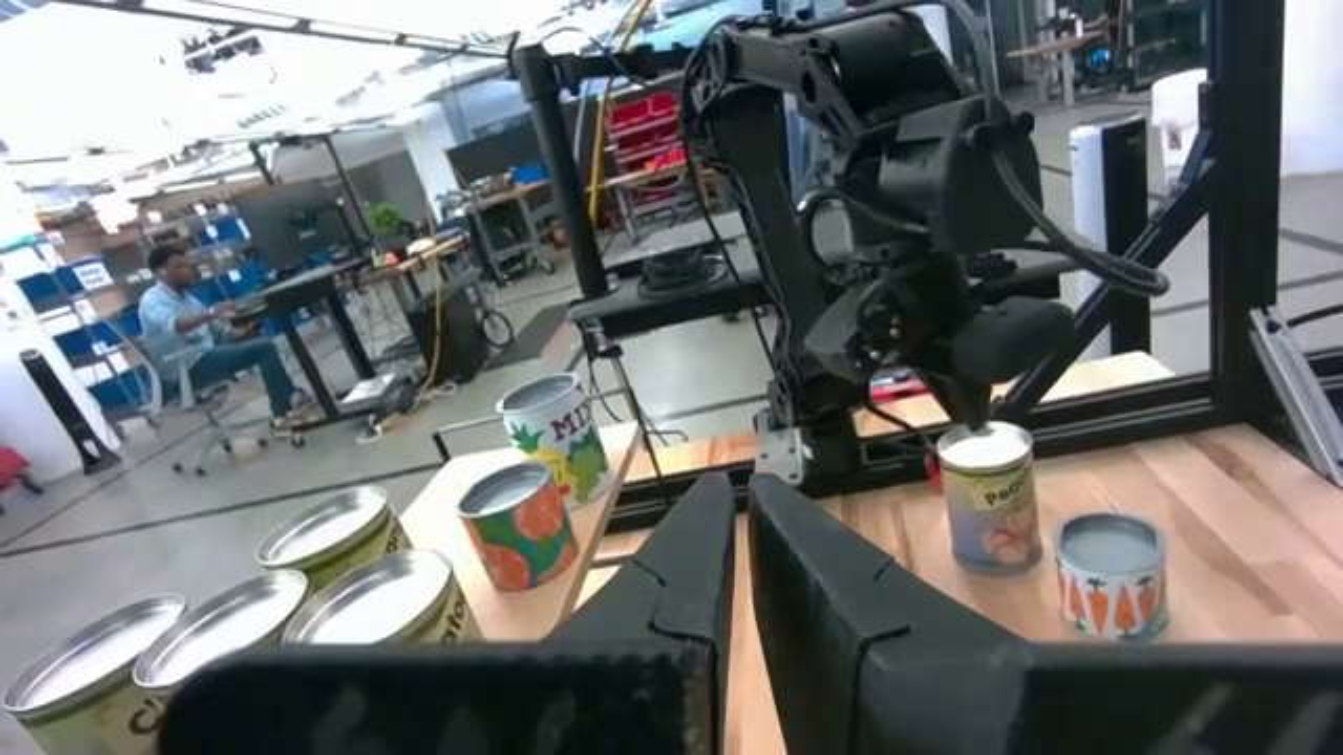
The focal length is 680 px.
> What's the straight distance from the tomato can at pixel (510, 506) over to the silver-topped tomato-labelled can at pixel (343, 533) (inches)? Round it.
Straight line: 4 inches.
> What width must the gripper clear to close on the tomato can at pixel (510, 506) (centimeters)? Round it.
About 6 centimeters across.
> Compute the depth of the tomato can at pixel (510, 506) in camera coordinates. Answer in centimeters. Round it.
Around 40 centimeters.
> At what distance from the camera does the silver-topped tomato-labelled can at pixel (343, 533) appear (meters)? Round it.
The silver-topped tomato-labelled can at pixel (343, 533) sits about 0.34 meters away.
